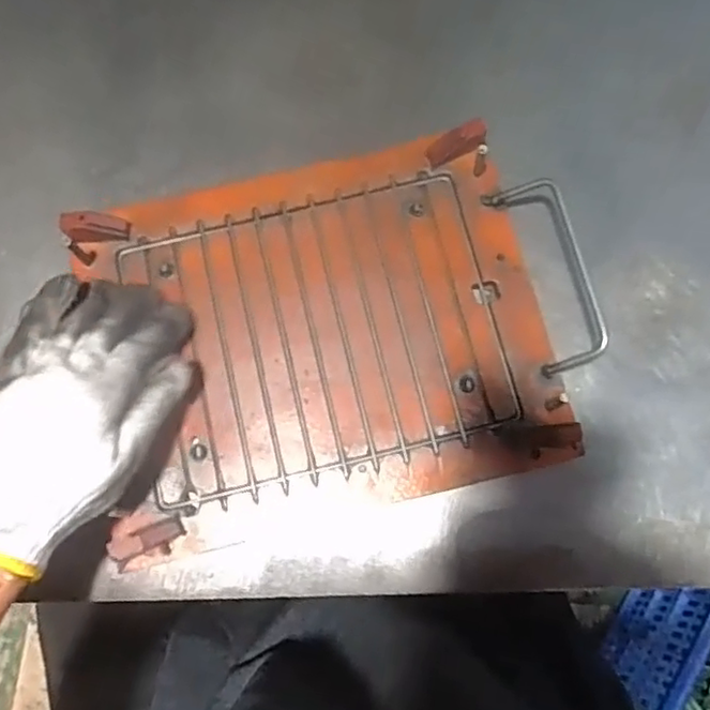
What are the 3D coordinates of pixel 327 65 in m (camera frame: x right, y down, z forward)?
(-0.022, -0.225, 0.529)

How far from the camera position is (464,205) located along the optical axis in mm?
478

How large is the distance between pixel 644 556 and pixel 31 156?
51.2 cm

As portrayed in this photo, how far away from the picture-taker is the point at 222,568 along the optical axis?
442mm

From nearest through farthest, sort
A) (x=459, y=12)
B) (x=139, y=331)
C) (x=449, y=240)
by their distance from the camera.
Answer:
1. (x=139, y=331)
2. (x=449, y=240)
3. (x=459, y=12)

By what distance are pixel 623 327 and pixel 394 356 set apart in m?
0.160

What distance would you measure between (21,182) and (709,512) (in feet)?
1.741

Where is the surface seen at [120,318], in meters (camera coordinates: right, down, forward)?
(-0.149, -0.023, 0.436)

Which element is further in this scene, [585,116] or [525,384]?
[585,116]

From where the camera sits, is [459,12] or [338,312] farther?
[459,12]

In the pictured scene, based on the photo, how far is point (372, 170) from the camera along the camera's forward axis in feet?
1.601

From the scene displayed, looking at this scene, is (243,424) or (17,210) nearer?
(243,424)

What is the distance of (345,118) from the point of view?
509mm

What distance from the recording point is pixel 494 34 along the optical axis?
21.09 inches

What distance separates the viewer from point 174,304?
0.465 meters

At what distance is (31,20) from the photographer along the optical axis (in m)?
0.531

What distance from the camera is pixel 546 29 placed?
532 millimetres

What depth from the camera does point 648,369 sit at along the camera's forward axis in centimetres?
45.7

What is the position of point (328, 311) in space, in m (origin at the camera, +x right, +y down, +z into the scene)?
(-0.018, -0.030, 0.466)

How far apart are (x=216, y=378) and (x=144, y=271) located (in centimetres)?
9.5

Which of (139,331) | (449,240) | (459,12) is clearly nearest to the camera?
(139,331)

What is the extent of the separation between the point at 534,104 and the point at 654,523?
31.3 cm

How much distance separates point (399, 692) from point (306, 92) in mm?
420
